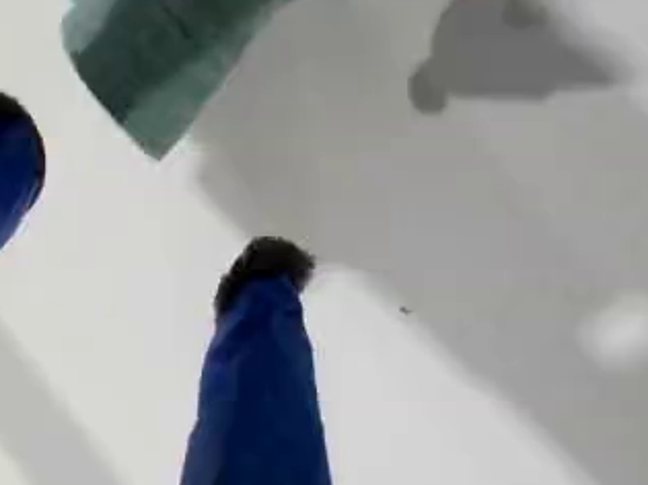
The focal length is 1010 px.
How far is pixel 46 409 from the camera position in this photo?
22.3 cm

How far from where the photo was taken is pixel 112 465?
0.219 m

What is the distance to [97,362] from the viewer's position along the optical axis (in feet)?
0.679

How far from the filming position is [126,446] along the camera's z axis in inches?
8.40

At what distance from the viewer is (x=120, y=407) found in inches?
8.23

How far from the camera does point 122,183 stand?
7.16 inches
